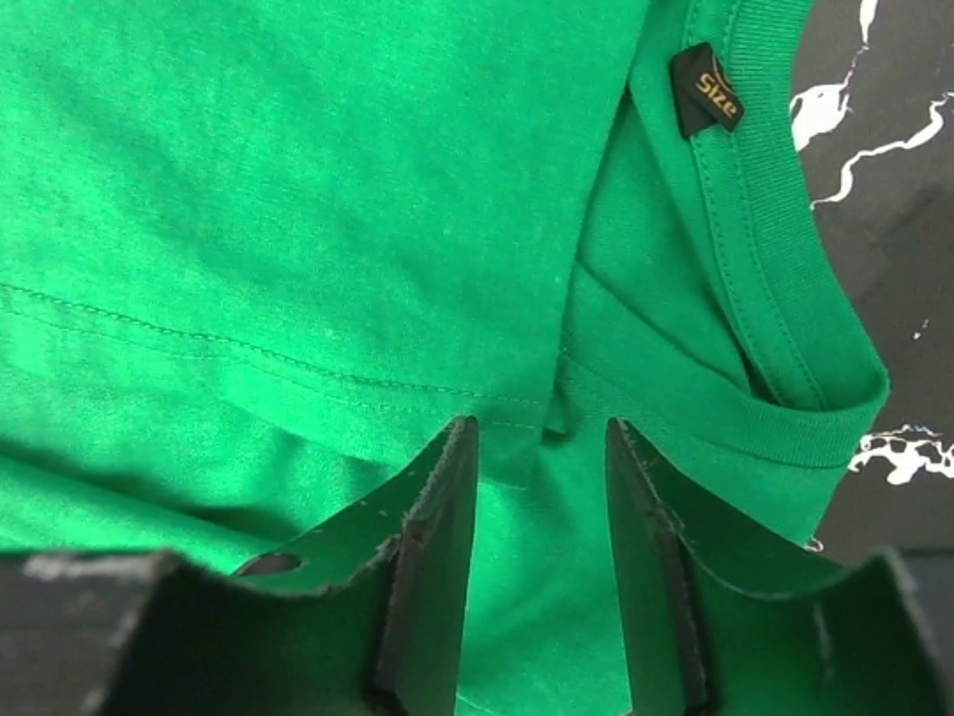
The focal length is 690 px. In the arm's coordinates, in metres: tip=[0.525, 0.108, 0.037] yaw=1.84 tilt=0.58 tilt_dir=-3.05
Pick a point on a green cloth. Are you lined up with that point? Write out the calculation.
Green cloth: at (334, 184)
Going straight down, the gripper lands at: (536, 421)
Gap right in the picture: about -0.039 m
Gap up in the picture: about 0.052 m
Picture right, in the arm's axes = (cos(yaw), sin(yaw)) = (cos(1.84), sin(1.84)) = (-0.266, 0.964)
Picture up, in the arm's axes = (-sin(yaw), cos(yaw)) = (-0.964, -0.266)
Move = gap right * picture right + gap up * picture up = -0.039 * (-0.266, 0.964) + 0.052 * (-0.964, -0.266) = (-0.040, -0.051) m
Goal = tip + move = (0.525, 0.108) + (-0.040, -0.051) = (0.485, 0.057) m
Distance to move = sqrt((-0.040)^2 + (-0.051)^2) = 0.065 m
Lined up (within 0.02 m)? 0.065 >= 0.02, so no
